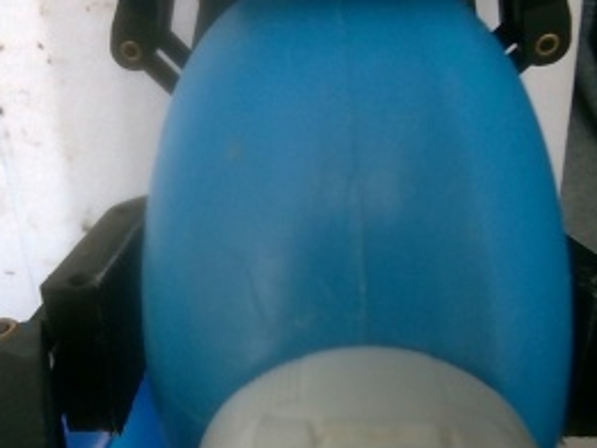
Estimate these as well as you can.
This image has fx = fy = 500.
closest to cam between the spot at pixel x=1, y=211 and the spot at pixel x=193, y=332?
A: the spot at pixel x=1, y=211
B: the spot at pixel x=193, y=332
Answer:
B
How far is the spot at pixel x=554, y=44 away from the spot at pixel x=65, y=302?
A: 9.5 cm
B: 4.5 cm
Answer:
A
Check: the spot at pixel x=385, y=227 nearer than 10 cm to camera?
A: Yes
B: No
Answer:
A
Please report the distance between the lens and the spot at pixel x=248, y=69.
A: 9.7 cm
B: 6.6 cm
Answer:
B
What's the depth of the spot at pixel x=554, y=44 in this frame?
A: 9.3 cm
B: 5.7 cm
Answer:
A
